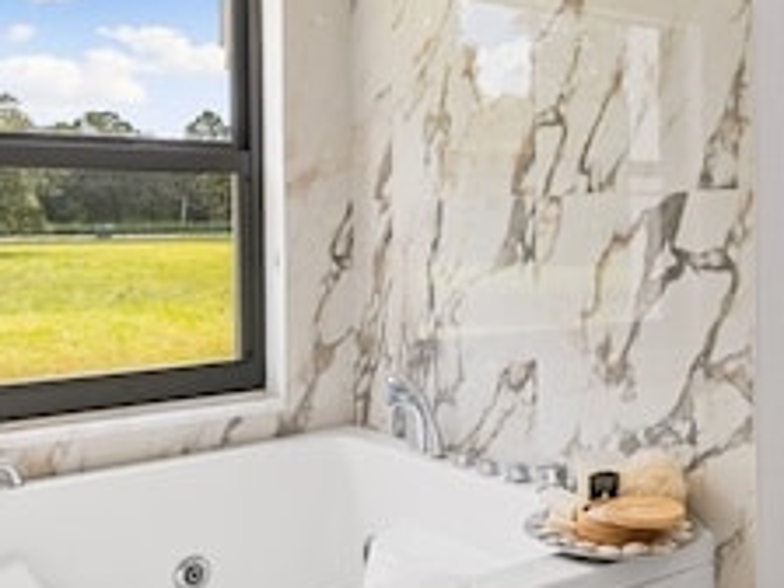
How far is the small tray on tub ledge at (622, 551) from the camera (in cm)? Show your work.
Edges: (525, 528), (696, 529)
True size ≈ 31.8 cm
Apparent size = √((696 − 525)² + (529 − 528)²) = 171 px
Focal length ≈ 1010 px
Depth = focal length × true size / apparent size = 1010 × 31.8 / 171 = 187.8 cm
